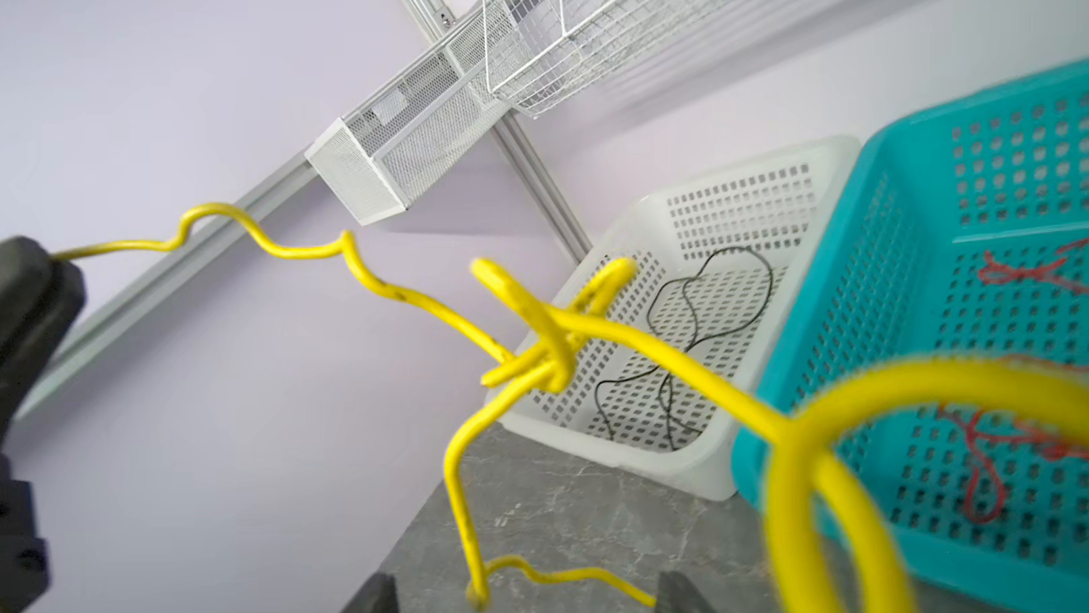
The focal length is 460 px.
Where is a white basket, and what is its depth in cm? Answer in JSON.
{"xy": [390, 148], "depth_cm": 46.5}
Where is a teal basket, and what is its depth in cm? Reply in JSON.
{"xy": [1004, 173], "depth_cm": 34.3}
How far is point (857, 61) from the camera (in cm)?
42.0
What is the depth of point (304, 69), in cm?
57.0
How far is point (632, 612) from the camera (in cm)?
34.2
